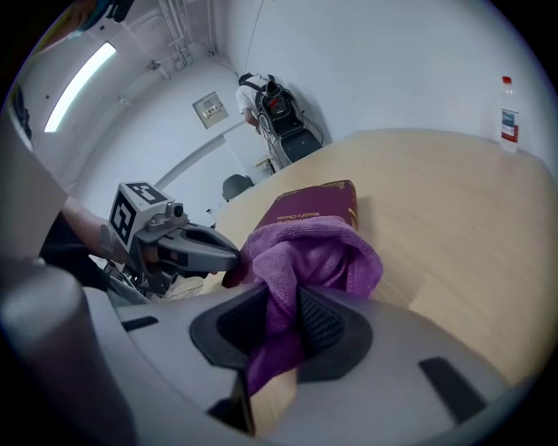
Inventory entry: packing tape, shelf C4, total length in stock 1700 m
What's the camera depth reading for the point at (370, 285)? Somewhere near 0.101 m.
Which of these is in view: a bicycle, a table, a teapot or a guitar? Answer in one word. Table
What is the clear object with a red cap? A plastic bottle
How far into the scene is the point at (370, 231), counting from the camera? Depth: 0.169 m.
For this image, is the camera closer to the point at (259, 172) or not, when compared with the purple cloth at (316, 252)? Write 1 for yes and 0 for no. 0
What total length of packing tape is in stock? 1700 m
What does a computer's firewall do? Filters network traffic
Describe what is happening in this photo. A gripper holds a soft piece of fabric over a table, next to a dark red box or book. Another gripper with black and white square markers reaches in from the left. Behind them are pale walls, and a person wearing a backpack is in the background.
